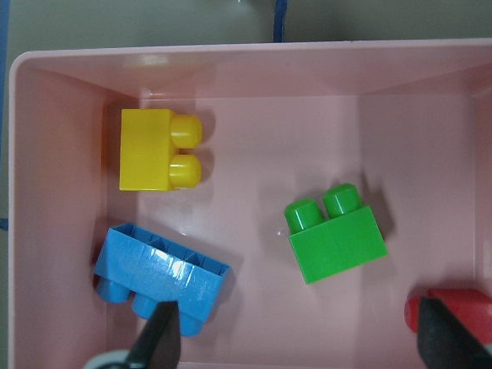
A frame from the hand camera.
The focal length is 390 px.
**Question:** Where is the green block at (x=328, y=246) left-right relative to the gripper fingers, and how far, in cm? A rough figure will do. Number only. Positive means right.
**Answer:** 3

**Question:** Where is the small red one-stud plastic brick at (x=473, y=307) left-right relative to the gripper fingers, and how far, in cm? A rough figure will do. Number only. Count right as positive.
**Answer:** 13

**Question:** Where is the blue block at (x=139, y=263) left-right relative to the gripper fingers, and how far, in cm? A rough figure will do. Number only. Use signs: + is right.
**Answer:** -11

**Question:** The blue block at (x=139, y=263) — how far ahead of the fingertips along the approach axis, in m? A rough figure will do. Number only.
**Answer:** 0.13

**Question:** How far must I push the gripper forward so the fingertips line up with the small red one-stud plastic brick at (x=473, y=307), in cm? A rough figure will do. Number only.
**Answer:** 11

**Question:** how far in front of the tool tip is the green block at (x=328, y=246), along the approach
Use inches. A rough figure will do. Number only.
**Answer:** 5

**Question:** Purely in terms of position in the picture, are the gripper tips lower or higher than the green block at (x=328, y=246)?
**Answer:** lower

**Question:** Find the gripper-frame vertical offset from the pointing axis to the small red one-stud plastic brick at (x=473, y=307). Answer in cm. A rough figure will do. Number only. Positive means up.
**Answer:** -5

